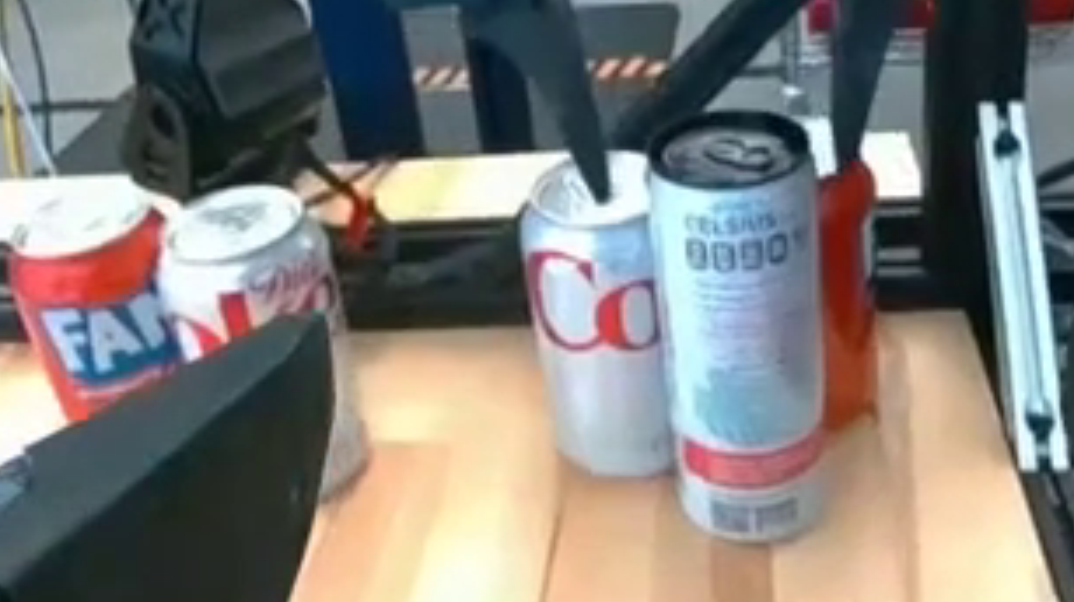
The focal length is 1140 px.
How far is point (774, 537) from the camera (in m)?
0.422
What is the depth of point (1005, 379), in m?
0.467
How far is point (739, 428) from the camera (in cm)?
40.3
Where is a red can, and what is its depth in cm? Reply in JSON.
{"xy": [89, 239], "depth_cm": 43.4}
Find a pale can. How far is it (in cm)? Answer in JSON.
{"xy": [246, 271], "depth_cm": 41.8}
